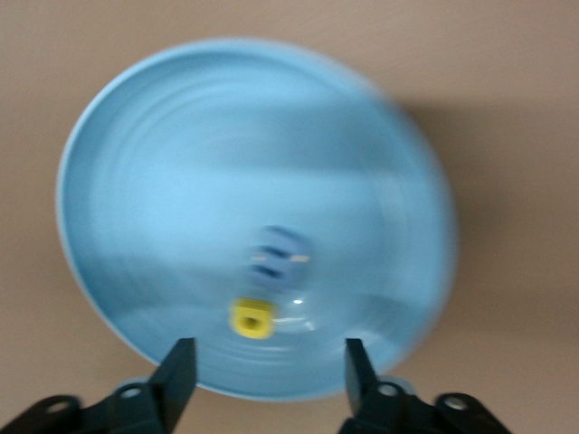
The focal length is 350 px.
estimated depth of the blue plate at <146, 180> ... 18.6 centimeters.
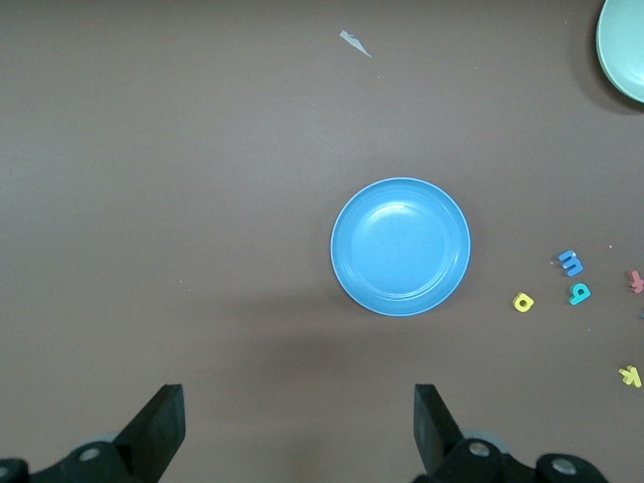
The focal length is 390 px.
estimated depth of the point at <562, 192> ... 56.4 centimeters.
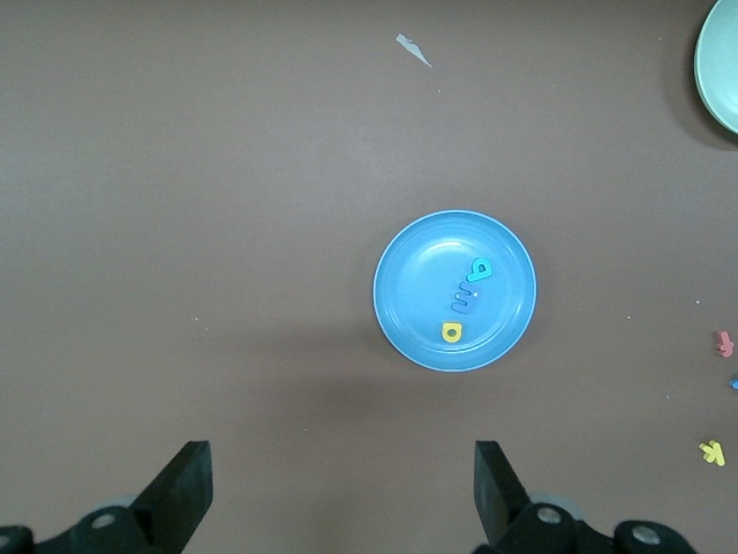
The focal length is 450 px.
estimated depth of the blue plate at <414, 255> ... 55.1 centimeters.
